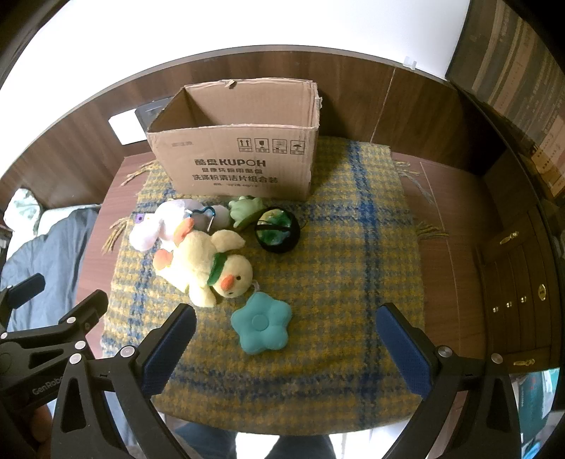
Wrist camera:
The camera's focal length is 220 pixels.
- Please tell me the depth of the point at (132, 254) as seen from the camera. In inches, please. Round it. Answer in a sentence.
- The depth of the point at (132, 254) is 12 inches.
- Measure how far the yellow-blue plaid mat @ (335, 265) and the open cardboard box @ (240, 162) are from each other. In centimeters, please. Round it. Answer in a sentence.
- The yellow-blue plaid mat @ (335, 265) and the open cardboard box @ (240, 162) sit about 20 centimeters from each other.
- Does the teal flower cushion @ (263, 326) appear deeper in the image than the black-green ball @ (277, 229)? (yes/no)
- no
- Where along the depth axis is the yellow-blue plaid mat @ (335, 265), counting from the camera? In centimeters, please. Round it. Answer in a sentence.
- The yellow-blue plaid mat @ (335, 265) has a depth from the camera of 31 centimeters.
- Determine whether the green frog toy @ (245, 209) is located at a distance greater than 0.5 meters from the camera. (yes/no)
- no
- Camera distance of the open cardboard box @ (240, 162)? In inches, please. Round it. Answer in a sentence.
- Seen from the camera, the open cardboard box @ (240, 162) lies at a depth of 11 inches.
